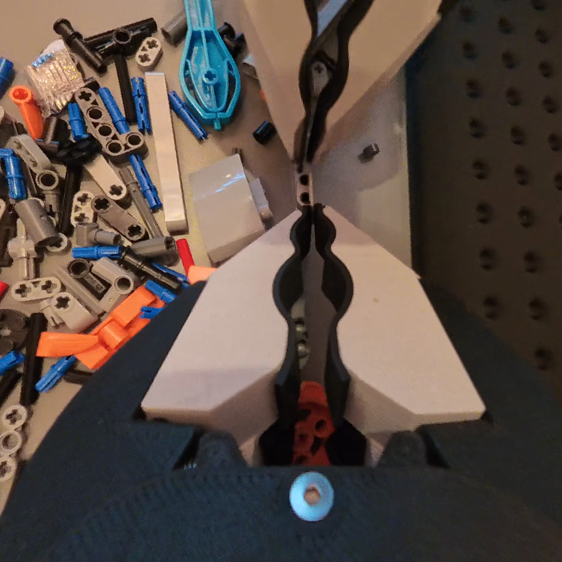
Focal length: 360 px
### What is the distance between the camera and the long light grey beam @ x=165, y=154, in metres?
0.148m

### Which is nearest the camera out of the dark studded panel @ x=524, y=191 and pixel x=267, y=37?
Pixel x=267, y=37

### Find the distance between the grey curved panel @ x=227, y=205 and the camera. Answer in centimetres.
14.2cm

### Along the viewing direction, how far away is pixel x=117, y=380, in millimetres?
74mm

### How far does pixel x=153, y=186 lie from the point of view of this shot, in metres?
0.148m

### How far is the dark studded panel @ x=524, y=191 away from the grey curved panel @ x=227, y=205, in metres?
0.141m

